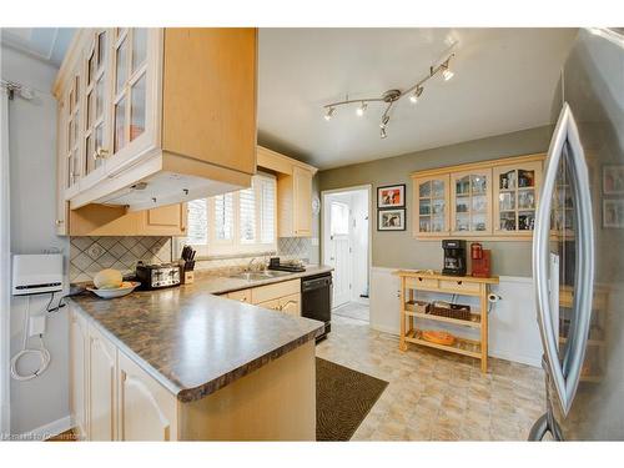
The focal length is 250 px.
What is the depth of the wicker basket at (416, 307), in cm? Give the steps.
Opposite edges: (405, 305), (429, 308)
Actual span ≈ 27.6 cm
Span in the image = √((429 - 405)² + (308 - 305)²) = 24 px
Distance from the camera = focal length × actual span / span in the image = 250 × 27.6 / 24 = 287.5 cm
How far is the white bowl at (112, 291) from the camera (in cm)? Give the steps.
Opposite edges: (87, 290), (139, 283)
Actual span ≈ 32.2 cm
Span in the image = √((139 - 87)² + (290 - 283)²) = 52 px
Distance from the camera = focal length × actual span / span in the image = 250 × 32.2 / 52 = 154.8 cm
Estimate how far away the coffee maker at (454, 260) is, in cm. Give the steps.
Opposite edges: (454, 239), (454, 275)
Actual span ≈ 38.7 cm
Span in the image = 275 - 239 = 36 px
Distance from the camera = focal length × actual span / span in the image = 250 × 38.7 / 36 = 268.8 cm
